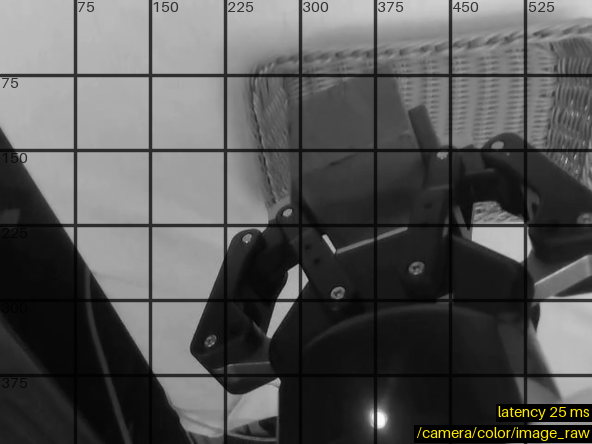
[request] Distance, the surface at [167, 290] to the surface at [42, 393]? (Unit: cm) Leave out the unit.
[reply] 40.8
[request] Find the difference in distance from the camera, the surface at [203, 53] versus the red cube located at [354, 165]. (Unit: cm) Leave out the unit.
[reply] 32.6
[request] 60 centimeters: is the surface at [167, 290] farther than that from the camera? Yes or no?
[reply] Yes
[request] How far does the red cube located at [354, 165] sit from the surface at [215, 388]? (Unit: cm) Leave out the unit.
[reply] 77.1
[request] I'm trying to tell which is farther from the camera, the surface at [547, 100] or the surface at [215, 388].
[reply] surface at [215, 388]
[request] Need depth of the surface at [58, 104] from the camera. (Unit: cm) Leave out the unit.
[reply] 54.2
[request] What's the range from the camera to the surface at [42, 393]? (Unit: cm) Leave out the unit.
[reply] 96.4
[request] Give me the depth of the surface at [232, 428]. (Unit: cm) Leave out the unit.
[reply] 95.0
